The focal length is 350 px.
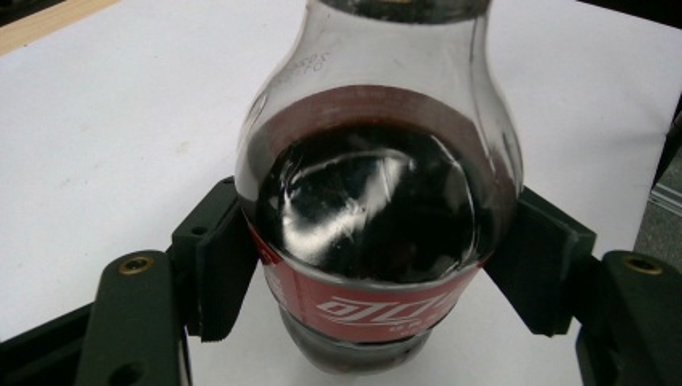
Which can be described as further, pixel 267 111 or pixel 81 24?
pixel 81 24

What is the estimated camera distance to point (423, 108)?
70 mm

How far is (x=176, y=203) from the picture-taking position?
22.3cm

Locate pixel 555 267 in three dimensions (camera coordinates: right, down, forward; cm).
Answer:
(4.7, 1.6, 7.7)

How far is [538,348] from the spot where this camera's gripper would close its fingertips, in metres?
0.131

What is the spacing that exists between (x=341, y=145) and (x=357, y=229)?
0.057 feet

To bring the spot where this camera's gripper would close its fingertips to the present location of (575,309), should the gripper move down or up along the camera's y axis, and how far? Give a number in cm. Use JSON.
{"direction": "down", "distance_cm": 1.8}

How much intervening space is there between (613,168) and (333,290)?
0.847 ft

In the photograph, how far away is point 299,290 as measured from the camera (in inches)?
3.13

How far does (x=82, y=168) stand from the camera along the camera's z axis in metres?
0.239

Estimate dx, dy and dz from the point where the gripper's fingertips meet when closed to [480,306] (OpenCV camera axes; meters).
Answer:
(0.065, 0.054, 0.074)

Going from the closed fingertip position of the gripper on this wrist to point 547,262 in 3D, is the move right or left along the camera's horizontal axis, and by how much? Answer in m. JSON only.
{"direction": "right", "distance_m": 0.037}

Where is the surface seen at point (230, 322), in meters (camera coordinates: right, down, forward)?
(-0.026, 0.031, 0.083)

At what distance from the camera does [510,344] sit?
0.177 meters

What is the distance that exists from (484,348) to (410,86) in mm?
158

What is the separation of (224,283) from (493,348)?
15.3cm

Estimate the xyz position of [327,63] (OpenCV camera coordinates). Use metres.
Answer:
(-0.003, -0.025, 0.068)

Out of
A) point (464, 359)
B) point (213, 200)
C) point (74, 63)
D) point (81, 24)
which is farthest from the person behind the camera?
point (81, 24)

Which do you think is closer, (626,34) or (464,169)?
(464,169)

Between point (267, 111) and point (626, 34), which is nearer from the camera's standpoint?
point (267, 111)

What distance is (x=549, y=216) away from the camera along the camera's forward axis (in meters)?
0.081

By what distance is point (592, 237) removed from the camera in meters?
0.074

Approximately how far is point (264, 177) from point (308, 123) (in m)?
0.015

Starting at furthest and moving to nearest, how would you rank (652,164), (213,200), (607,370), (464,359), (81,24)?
(81,24), (652,164), (464,359), (213,200), (607,370)

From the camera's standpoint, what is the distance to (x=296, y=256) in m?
0.072

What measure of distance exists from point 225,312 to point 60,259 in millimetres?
183

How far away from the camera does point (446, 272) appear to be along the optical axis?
0.237 ft
